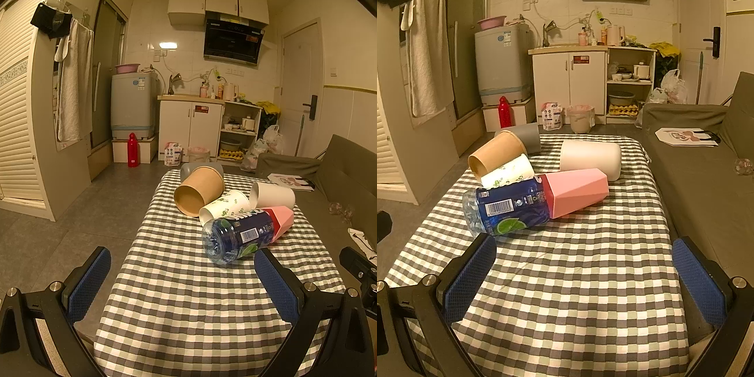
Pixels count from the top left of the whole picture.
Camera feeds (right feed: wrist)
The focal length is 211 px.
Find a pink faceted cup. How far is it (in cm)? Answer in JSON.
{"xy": [578, 191], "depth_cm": 28.2}
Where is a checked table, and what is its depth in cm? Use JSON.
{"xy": [578, 287], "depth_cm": 20.6}
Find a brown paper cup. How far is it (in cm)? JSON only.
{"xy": [498, 157], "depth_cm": 34.2}
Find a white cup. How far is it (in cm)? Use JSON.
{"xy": [591, 159], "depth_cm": 34.5}
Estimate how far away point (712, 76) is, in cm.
128.9
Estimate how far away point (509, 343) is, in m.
0.144
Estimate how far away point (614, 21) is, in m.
1.826
